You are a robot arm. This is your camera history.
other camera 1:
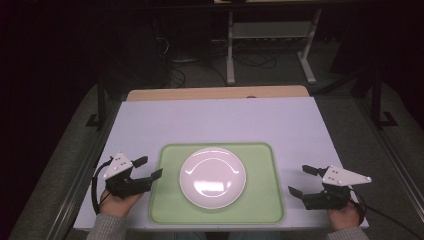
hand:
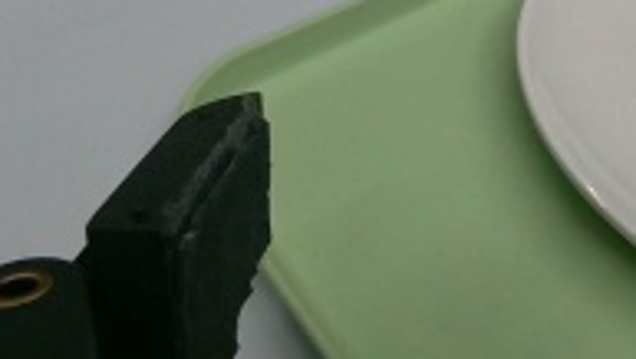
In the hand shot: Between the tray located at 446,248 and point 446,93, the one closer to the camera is the tray located at 446,248.
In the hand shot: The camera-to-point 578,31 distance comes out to 25.6cm.
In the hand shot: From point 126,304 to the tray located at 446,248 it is 14.3cm.
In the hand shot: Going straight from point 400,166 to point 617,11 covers 11.5cm.
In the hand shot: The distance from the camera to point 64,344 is 6.5cm.
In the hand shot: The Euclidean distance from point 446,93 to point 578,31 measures 6.1cm.
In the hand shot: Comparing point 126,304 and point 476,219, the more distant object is point 476,219.
